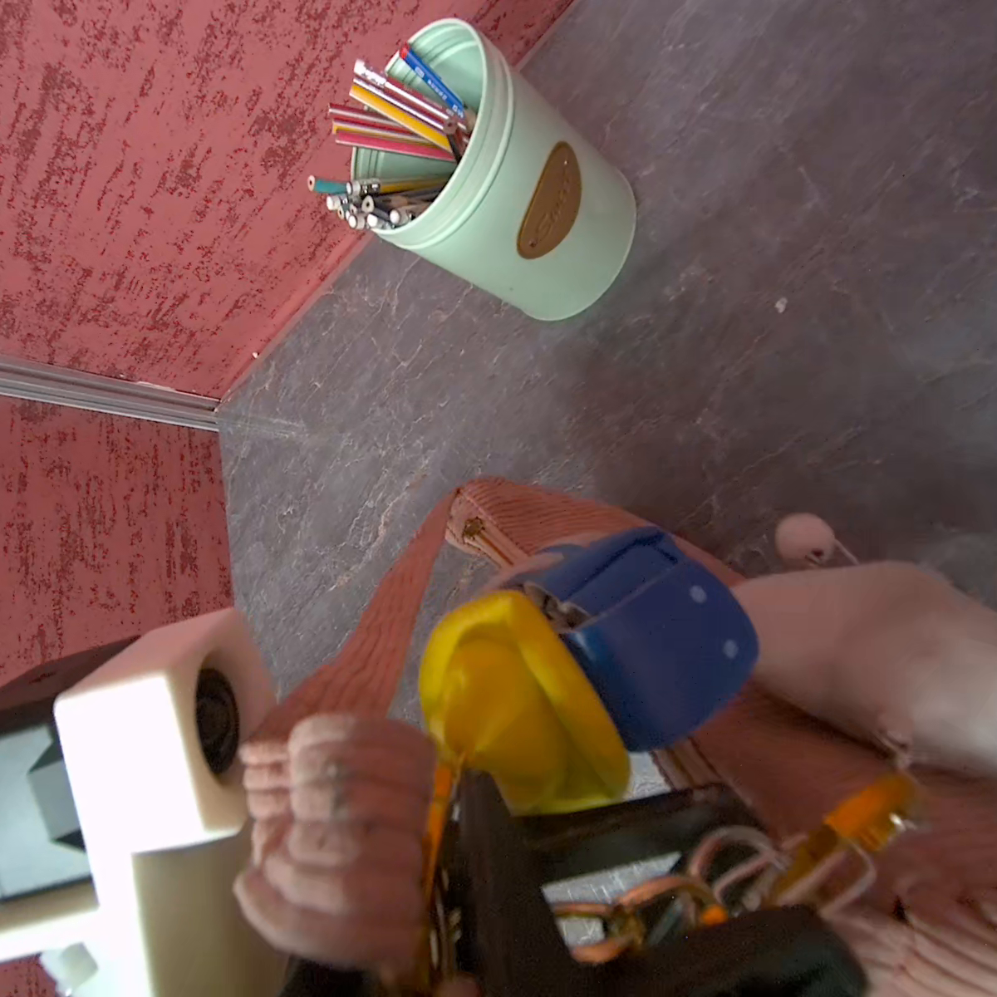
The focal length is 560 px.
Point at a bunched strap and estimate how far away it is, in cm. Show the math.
Pixel: (336, 829)
Opposite edges: (252, 836), (422, 848)
Span in the image = √((422 - 252)² + (848 - 836)²) = 170 px
True span ≈ 2.4 cm
Depth = focal length · true span / span in the image = 560 · 2.4 / 170 = 7.9 cm
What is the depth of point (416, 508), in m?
0.50
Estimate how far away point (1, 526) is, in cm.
63.7
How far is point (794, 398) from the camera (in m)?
0.30
